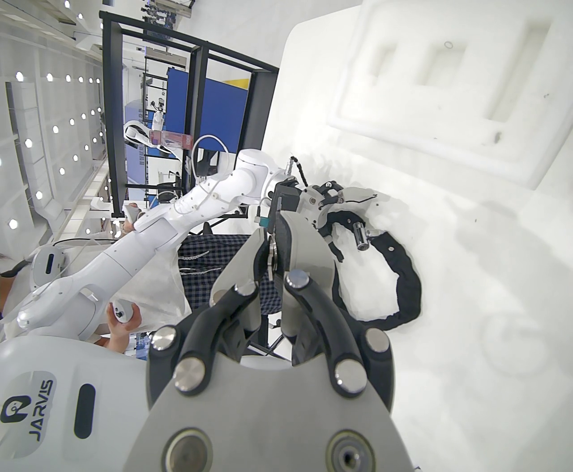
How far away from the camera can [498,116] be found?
198mm

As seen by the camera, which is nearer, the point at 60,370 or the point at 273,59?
the point at 60,370

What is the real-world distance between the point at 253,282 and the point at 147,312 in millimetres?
793

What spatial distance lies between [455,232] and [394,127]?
0.16 meters

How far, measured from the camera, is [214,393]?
5.3 centimetres

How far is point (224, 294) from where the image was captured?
84 millimetres

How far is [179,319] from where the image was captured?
709 mm

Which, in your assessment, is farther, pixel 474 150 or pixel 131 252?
pixel 131 252

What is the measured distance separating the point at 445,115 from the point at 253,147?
1086 mm

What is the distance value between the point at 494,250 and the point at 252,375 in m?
0.30

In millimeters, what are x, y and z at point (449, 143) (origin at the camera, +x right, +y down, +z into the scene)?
(192, -91, 233)

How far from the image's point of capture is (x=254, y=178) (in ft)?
1.40

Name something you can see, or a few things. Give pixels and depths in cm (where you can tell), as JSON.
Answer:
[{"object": "small silver key", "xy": [271, 258]}, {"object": "cylinder", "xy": [361, 236], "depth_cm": 35.3}]

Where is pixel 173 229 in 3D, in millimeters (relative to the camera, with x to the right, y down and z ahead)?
(-256, 15, 497)

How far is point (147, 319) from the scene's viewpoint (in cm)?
68.1

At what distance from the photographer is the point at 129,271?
49.2 cm

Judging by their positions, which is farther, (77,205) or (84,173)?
(84,173)

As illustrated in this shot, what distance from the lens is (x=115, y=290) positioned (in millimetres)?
484
